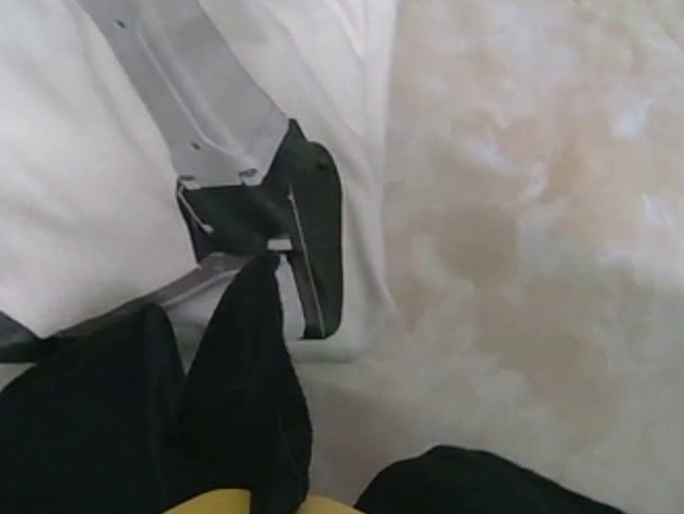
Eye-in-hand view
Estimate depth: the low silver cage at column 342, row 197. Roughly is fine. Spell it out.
Low silver cage not visible.
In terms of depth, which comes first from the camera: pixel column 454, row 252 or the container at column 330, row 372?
Not in this picture.
